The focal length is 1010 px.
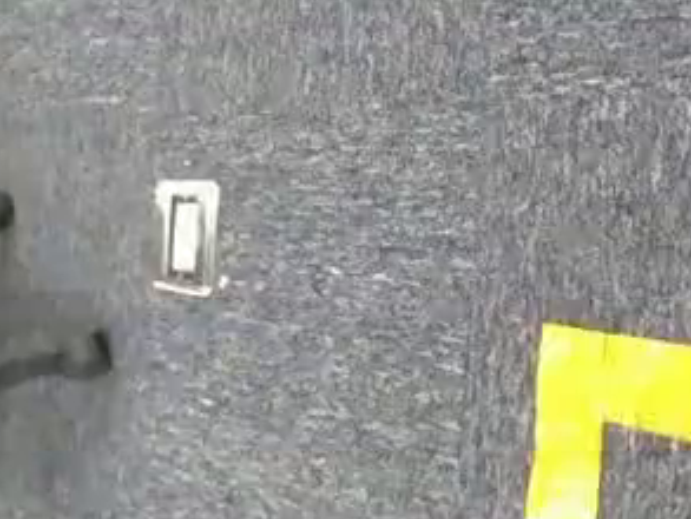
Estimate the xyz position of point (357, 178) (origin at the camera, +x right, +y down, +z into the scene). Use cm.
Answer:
(1.2, -6.9, 85.3)

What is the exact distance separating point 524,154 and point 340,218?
213mm

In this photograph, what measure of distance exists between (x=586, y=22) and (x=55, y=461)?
93.0cm

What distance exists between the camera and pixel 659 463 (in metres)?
0.633

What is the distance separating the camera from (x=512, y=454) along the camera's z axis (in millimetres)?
728

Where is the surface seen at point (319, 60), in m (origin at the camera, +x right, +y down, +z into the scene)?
(-0.021, -0.175, 0.887)

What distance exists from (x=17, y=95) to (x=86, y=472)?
51.1 centimetres

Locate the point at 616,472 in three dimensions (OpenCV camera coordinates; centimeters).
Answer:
(18.0, 14.1, 66.0)

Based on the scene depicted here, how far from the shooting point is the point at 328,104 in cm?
87.7

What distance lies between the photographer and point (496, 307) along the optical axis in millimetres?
735

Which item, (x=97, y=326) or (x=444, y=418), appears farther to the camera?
(x=97, y=326)

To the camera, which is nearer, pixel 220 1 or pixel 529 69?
pixel 529 69

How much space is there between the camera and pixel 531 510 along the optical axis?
717 millimetres

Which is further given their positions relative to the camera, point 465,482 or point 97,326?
point 97,326

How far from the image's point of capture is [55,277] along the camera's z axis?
1.301 m

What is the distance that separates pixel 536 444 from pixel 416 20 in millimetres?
337

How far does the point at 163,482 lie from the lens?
1106 millimetres

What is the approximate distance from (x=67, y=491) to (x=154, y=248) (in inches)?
14.67

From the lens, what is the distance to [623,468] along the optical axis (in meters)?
0.656

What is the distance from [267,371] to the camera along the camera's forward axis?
0.961 meters

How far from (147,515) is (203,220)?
345 mm
